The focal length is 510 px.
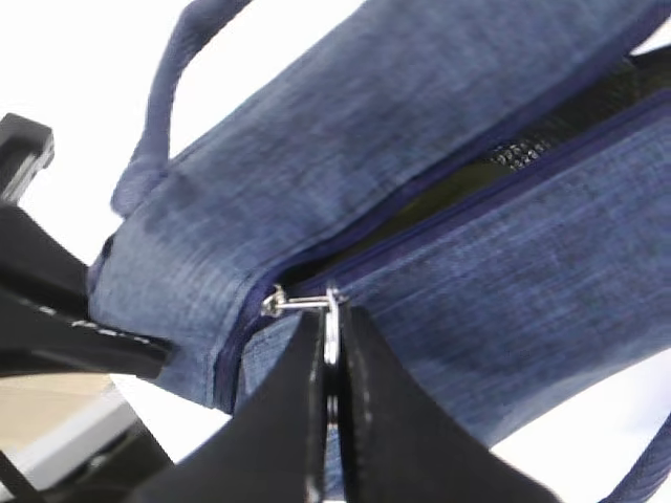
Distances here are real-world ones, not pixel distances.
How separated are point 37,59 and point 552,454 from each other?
0.453 metres

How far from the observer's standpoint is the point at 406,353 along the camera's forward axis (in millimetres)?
131

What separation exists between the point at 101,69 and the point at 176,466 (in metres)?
0.389

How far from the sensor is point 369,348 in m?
0.095

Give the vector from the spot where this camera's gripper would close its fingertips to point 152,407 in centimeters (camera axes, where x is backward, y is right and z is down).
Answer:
(-23.9, -12.8, 9.6)

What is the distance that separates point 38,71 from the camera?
1.304 feet

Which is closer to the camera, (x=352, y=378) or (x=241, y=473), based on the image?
(x=241, y=473)

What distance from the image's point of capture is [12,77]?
40.2cm

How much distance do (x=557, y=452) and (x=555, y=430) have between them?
13 millimetres

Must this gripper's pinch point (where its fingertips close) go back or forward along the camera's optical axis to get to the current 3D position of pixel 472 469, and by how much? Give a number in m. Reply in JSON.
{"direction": "back", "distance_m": 0.060}

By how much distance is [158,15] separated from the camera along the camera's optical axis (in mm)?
376

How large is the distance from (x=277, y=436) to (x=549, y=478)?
296 millimetres

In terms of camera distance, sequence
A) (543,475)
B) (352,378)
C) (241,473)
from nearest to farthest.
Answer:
(241,473) < (352,378) < (543,475)

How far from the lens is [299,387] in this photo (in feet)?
0.271

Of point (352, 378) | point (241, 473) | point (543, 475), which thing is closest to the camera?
point (241, 473)

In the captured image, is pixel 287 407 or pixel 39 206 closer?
pixel 287 407

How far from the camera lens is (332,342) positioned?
0.102m

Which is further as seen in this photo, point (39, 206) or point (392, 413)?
point (39, 206)

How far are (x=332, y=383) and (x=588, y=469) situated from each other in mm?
268

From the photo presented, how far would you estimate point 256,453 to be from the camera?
6.5cm

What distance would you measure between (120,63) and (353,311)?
348mm

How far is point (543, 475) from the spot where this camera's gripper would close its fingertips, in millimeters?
252

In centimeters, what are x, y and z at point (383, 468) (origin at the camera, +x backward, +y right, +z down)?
(-6.1, 0.5, 2.8)

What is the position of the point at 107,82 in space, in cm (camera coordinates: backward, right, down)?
(-38.5, -17.1, -11.1)

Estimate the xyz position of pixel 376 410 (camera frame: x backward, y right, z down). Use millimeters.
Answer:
(-76, 6, 26)

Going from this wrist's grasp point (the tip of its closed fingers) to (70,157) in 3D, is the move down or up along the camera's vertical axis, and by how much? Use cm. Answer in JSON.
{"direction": "up", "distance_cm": 8.1}

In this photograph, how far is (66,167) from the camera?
38.8cm
